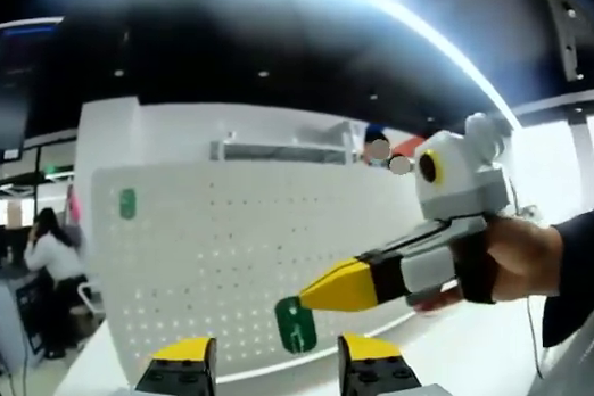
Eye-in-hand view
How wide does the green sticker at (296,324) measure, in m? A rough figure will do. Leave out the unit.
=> 0.02
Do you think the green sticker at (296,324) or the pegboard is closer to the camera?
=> green sticker
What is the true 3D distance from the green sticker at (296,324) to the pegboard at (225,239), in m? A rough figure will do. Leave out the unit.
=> 0.24
